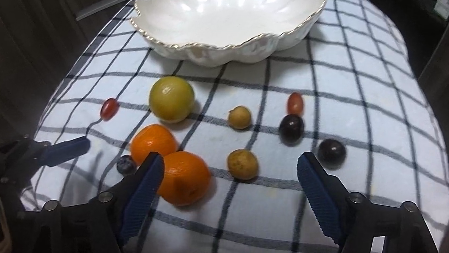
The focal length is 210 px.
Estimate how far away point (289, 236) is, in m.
0.138
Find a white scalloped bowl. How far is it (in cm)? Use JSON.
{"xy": [215, 15], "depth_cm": 34.5}
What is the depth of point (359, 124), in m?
0.194
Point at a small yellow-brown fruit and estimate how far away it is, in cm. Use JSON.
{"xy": [240, 117], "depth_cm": 19.9}
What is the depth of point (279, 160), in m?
0.185
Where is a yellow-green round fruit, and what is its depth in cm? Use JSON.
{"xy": [171, 98], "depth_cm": 19.4}
